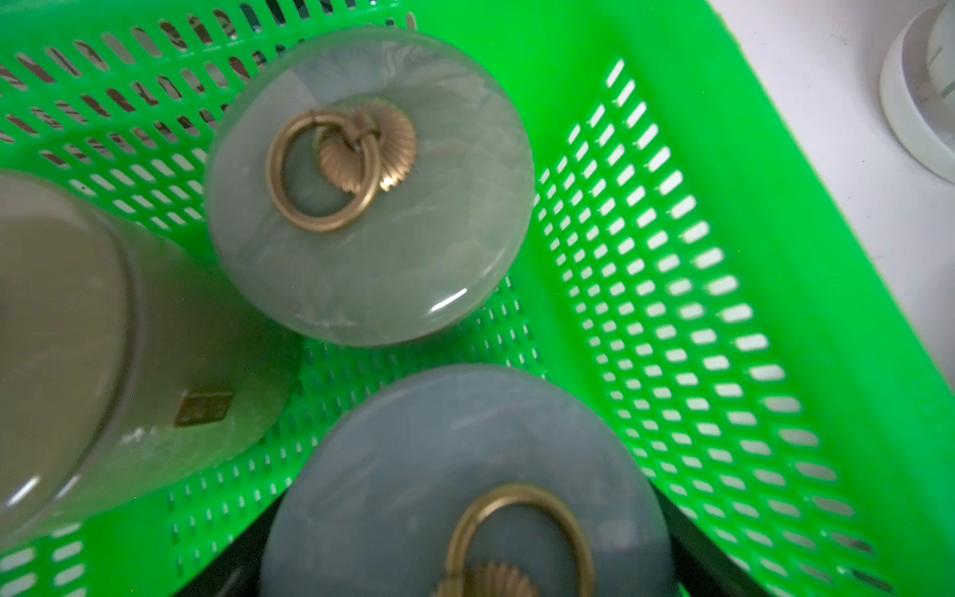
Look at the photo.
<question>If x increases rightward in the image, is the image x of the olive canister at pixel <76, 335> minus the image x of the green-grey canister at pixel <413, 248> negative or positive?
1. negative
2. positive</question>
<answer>1</answer>
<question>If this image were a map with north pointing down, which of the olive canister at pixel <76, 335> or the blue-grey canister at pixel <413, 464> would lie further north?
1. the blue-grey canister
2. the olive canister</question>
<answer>1</answer>
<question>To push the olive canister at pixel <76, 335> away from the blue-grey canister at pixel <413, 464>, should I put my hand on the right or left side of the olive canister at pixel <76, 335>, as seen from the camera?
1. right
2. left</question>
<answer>1</answer>
